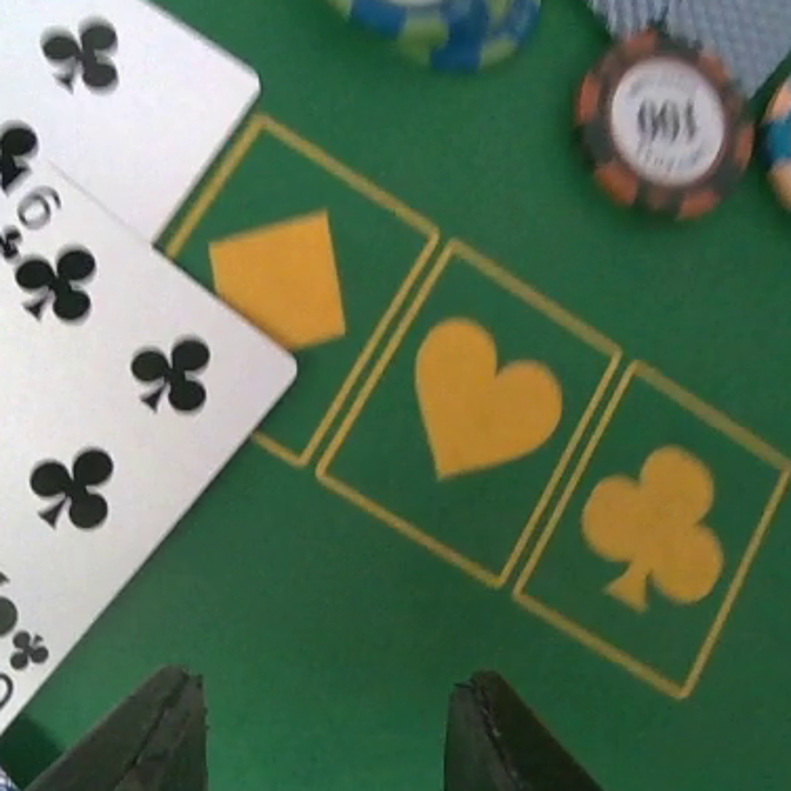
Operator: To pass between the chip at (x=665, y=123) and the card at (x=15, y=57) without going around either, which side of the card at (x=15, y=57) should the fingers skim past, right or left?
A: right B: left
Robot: A: right
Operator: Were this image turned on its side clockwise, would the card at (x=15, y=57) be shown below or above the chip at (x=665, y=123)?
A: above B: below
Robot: A: above
